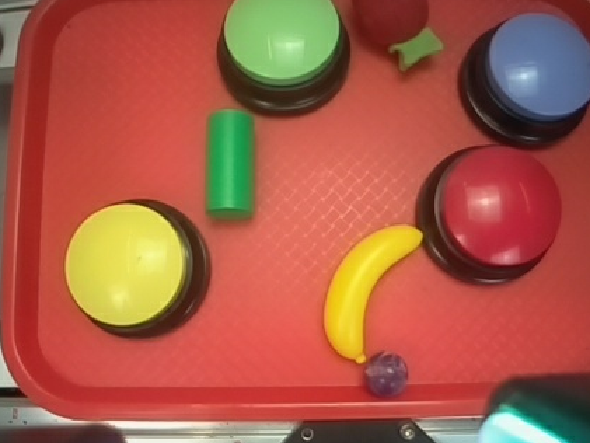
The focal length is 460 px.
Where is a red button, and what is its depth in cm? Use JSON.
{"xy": [499, 198], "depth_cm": 26.5}
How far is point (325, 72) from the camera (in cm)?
28.9
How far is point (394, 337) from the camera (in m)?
0.296
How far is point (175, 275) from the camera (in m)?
0.261
